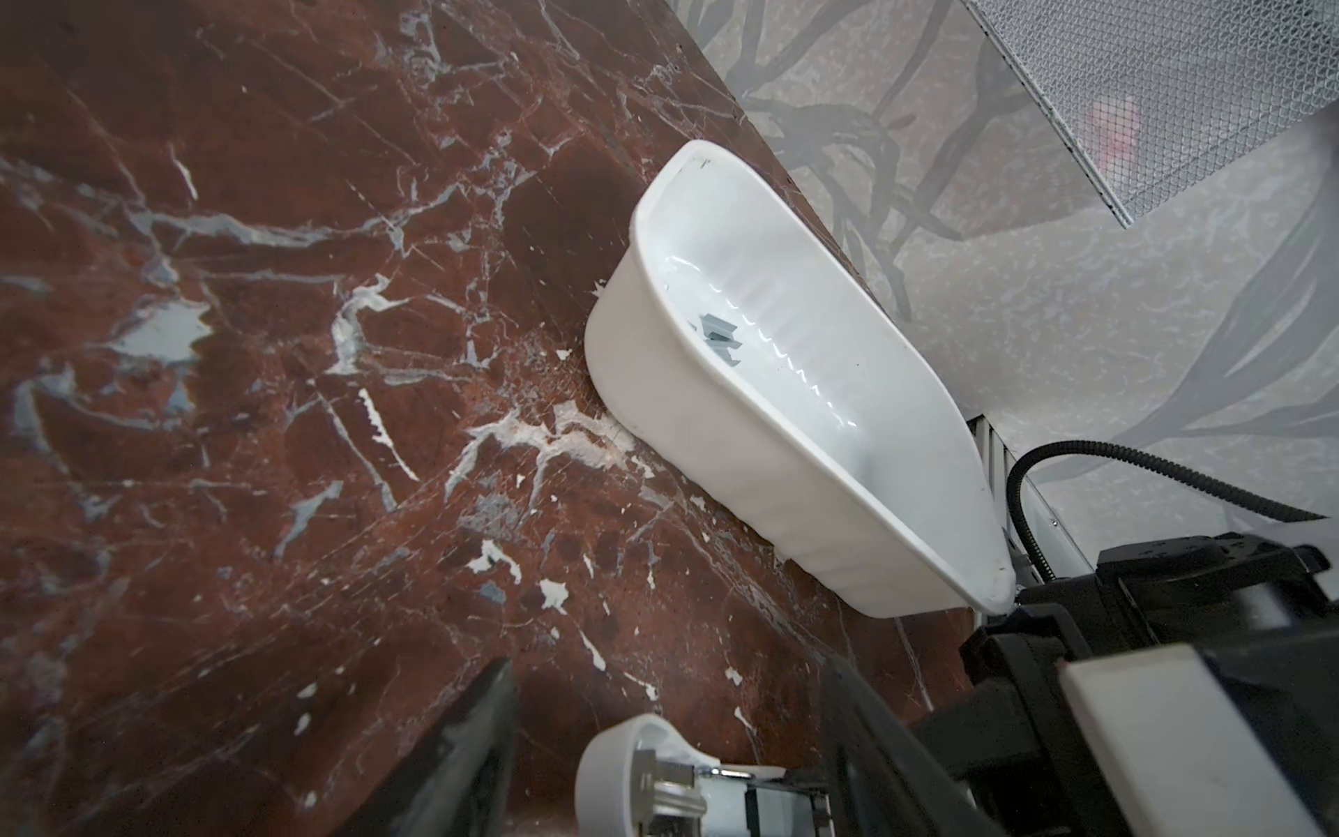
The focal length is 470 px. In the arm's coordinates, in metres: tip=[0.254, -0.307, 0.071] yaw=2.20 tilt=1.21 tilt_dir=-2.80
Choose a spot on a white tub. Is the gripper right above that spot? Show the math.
White tub: at (689, 436)
Going straight down, the gripper lands at: (530, 723)
Offset right in the image ≈ 0.037 m
Offset up in the image ≈ 0.091 m
Image right, in the arm's axes = (cos(yaw), sin(yaw)) = (cos(2.20), sin(2.20)) = (-0.589, 0.808)
Image up, in the arm's axes = (-sin(yaw), cos(yaw)) = (-0.808, -0.589)
Move = offset right × image right + offset up × image up = 0.037 × (-0.589, 0.808) + 0.091 × (-0.808, -0.589) = (-0.095, -0.024) m
Goal = tip + move = (0.254, -0.307) + (-0.095, -0.024) = (0.159, -0.331) m
Distance to move = √((-0.095)² + (-0.024)²) = 0.098 m
Lined up (within 0.02 m)? 0.098 ≥ 0.02, so no
